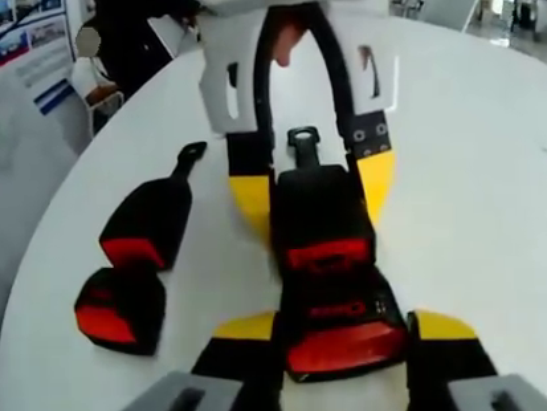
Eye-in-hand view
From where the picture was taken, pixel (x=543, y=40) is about 2.437 m away.
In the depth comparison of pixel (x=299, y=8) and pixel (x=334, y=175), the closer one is pixel (x=299, y=8).
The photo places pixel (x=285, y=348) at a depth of 0.096 m.
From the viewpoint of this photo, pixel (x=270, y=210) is 0.151 m away.
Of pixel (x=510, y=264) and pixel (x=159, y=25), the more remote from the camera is pixel (x=159, y=25).
